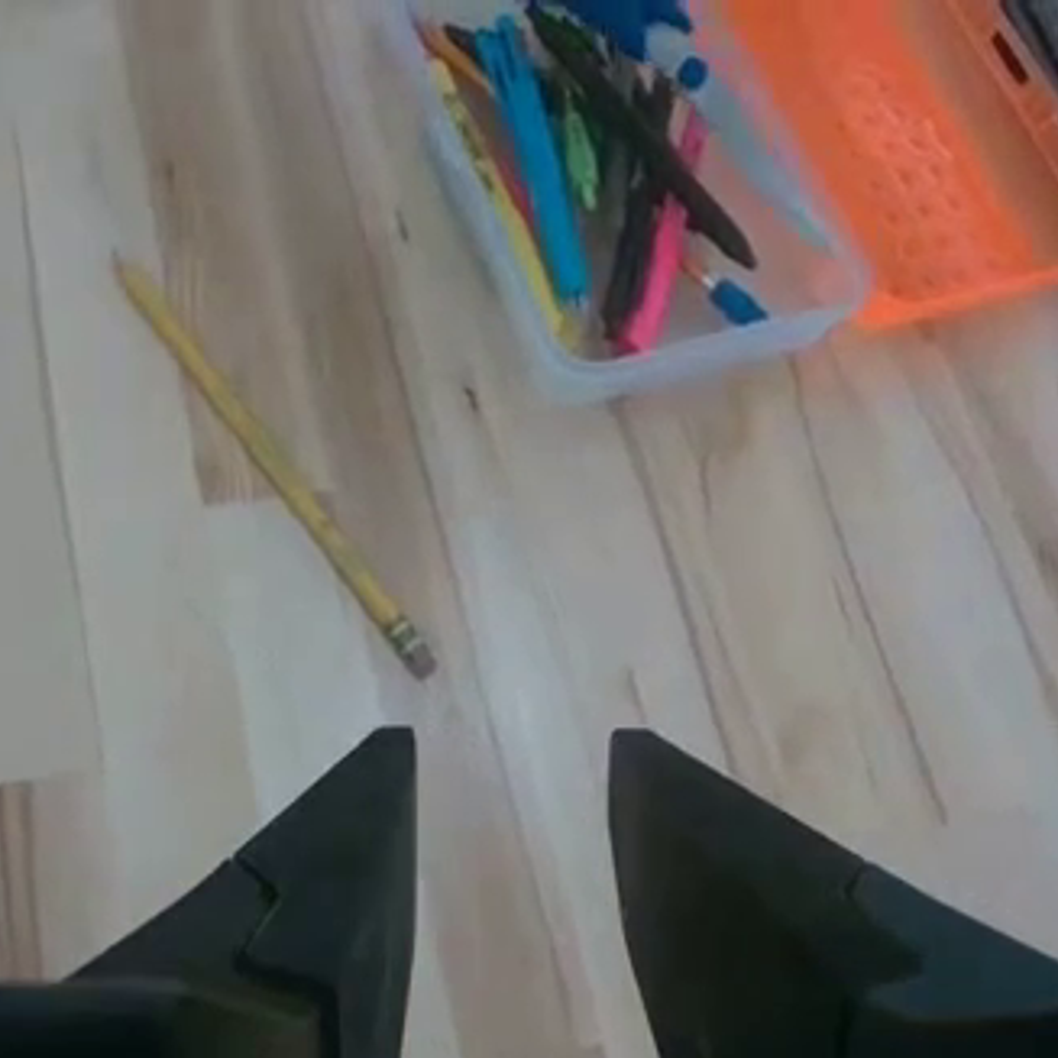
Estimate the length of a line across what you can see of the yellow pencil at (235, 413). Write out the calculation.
Actual size: about 19.0 cm
Endpoints: (116, 255), (429, 672)
Apparent size = sqrt((429 - 116)^2 + (672 - 255)^2) = 521 px
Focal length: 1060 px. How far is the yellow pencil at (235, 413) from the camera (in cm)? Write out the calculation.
Distance from the camera = focal length * actual size / apparent size = 1060 * 19.0 / 521 = 38.7 cm
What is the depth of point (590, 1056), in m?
0.31
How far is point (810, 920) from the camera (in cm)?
6.6
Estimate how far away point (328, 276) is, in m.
0.39
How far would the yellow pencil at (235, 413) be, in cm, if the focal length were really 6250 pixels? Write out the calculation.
Distance from the camera = focal length * actual size / apparent size = 6250 * 19.0 / 521 = 227.9 cm
